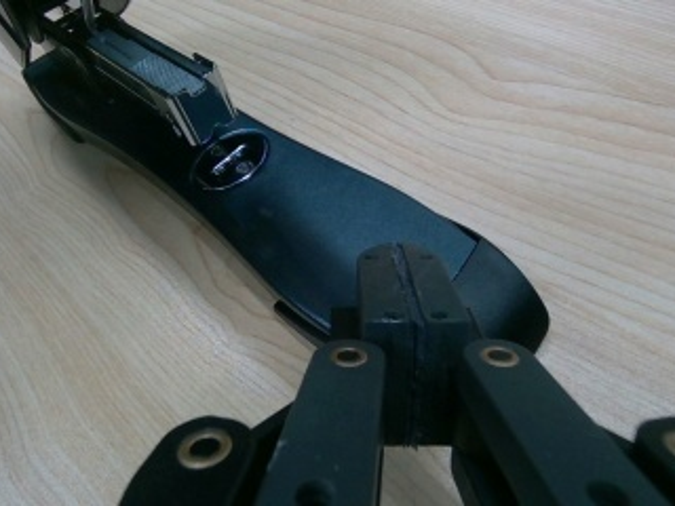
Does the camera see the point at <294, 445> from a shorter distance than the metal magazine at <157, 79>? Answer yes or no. Yes.
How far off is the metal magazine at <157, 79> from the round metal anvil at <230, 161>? Roughly 3.2 cm.
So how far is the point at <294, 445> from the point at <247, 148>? Roughly 12.4 cm.
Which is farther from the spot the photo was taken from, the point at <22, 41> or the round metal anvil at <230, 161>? The point at <22, 41>.
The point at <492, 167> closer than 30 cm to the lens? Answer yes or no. Yes.
